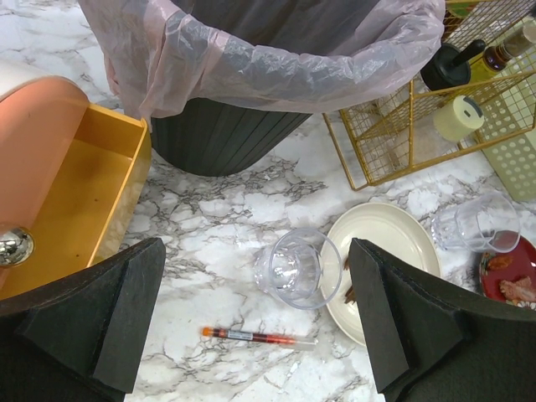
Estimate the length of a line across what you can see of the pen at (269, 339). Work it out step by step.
True size ≈ 14.4 cm
Opposite edges: (202, 333), (315, 344)
Apparent size = √((315 - 202)² + (344 - 333)²) = 114 px
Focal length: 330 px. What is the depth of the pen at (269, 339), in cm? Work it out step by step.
Depth = focal length × true size / apparent size = 330 × 14.4 / 114 = 41.7 cm
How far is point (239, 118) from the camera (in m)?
0.24
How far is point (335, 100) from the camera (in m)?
0.19
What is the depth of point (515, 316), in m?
0.06
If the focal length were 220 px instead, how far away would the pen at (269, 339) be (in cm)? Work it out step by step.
Depth = focal length × true size / apparent size = 220 × 14.4 / 114 = 27.8 cm
